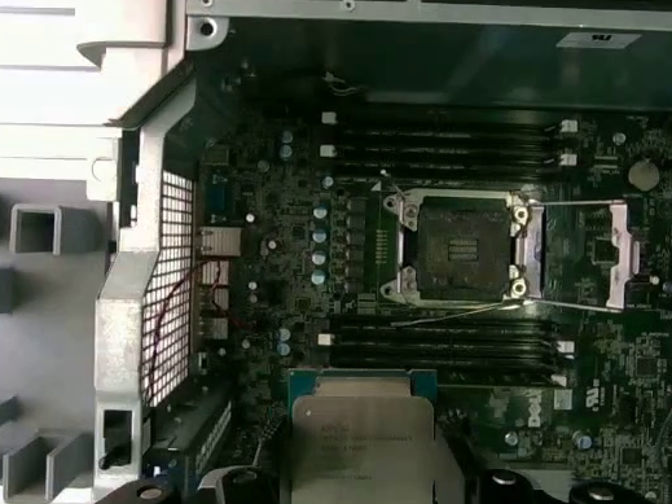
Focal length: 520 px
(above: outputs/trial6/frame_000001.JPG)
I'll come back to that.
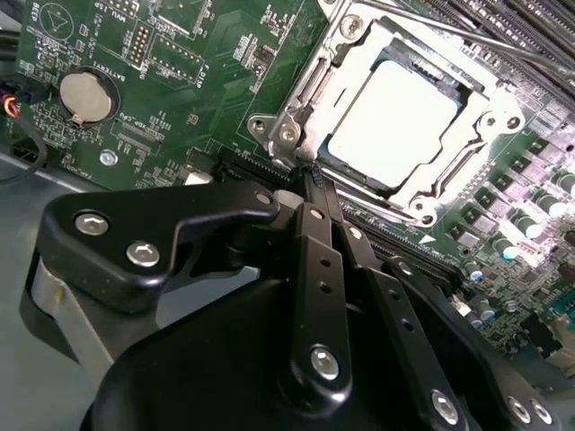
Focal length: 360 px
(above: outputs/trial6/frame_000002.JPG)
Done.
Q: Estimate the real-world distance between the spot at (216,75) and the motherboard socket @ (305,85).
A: The estimated distance from the motherboard socket @ (305,85) to the spot at (216,75) is 3.6 cm.
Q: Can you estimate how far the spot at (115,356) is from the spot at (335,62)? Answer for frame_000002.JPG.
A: The spot at (335,62) and the spot at (115,356) are 12.2 cm apart.
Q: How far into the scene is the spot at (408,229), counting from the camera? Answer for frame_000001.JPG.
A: The spot at (408,229) sits 32.6 cm from the camera.
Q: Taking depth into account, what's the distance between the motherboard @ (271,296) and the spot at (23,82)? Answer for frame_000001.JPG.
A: Straight-line distance, the motherboard @ (271,296) to the spot at (23,82): 22.6 cm.
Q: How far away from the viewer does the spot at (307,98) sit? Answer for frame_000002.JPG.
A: From the lens, the spot at (307,98) is about 14.2 cm away.
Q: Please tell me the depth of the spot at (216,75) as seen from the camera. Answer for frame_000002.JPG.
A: From the lens, the spot at (216,75) is about 14.4 cm away.
